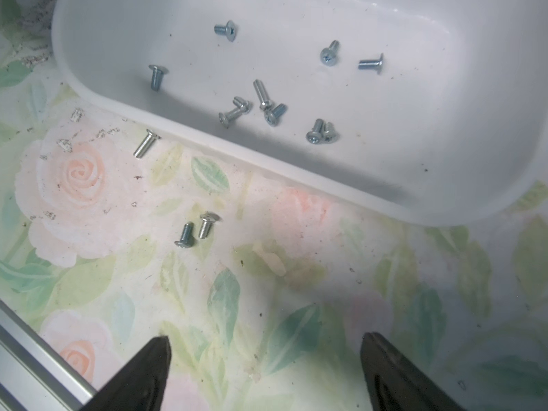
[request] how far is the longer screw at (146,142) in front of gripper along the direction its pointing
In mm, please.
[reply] Close to 124 millimetres.
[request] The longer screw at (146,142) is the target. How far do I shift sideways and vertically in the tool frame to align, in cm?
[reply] It's 9.0 centimetres to the left and 5.0 centimetres up.
